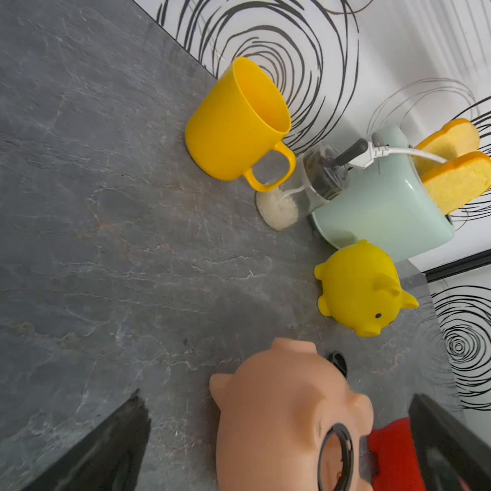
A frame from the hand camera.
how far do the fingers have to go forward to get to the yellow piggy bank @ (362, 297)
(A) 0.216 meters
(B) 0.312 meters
(A) 0.216 meters
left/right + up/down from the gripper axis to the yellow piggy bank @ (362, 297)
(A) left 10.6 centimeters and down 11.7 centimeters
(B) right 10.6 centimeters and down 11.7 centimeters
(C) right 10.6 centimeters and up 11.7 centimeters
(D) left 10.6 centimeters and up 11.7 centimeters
(B) right 10.6 centimeters and down 11.7 centimeters
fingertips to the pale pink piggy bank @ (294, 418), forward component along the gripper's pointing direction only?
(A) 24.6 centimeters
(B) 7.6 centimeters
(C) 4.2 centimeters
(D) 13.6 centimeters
(C) 4.2 centimeters
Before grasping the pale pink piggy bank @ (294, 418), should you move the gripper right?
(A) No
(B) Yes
(B) Yes
